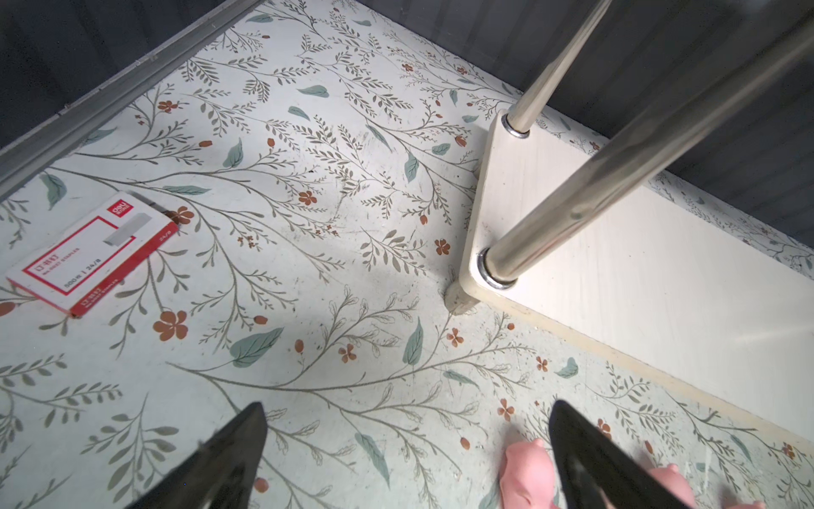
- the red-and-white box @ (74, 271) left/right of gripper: Left
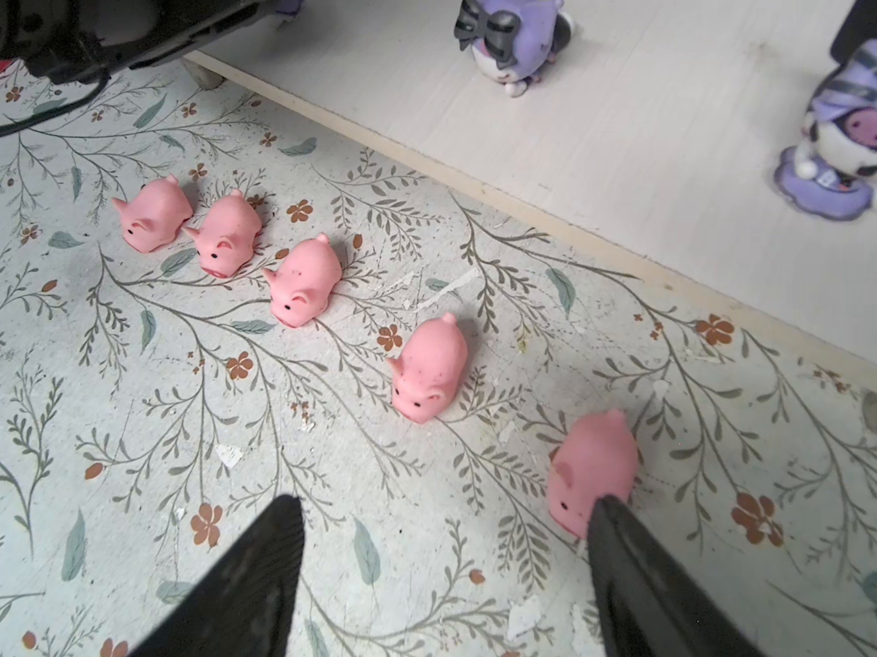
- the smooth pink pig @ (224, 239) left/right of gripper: Left
